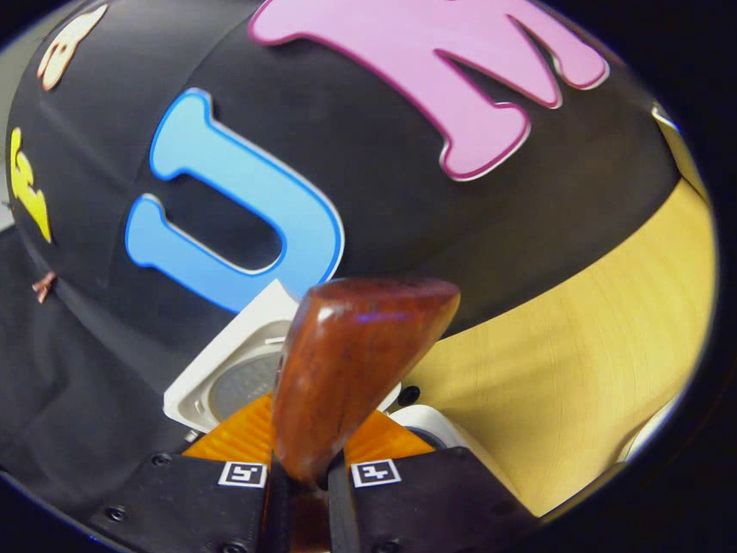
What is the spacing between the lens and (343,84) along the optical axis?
0.588ft

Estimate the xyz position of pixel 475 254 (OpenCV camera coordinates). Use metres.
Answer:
(0.139, -0.031, 0.335)

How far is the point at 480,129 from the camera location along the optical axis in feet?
0.680

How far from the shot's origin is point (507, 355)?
1.435ft

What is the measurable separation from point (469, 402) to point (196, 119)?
0.595 metres

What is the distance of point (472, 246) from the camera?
0.326m

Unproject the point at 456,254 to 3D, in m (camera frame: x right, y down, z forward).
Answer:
(0.109, -0.030, 0.327)

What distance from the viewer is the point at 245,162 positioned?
0.743 feet

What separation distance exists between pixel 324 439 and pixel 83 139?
382 mm

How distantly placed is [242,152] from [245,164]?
15 millimetres

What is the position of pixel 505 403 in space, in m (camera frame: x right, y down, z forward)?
(0.239, 0.228, 0.366)

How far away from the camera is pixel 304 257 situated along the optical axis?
306 millimetres

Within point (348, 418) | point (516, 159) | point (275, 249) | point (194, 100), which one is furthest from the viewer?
point (275, 249)

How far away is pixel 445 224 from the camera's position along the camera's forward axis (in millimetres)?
293

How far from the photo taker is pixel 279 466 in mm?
69

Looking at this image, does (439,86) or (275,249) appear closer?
(439,86)

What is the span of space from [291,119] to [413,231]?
0.177 metres

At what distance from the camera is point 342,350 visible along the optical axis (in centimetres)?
5.3

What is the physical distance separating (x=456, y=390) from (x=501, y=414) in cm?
12.3

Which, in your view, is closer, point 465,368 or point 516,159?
point 516,159

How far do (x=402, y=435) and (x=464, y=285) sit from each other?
29.8 centimetres

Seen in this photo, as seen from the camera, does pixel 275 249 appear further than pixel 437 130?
Yes

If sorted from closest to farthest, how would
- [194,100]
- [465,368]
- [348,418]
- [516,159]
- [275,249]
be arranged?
[348,418]
[194,100]
[516,159]
[275,249]
[465,368]
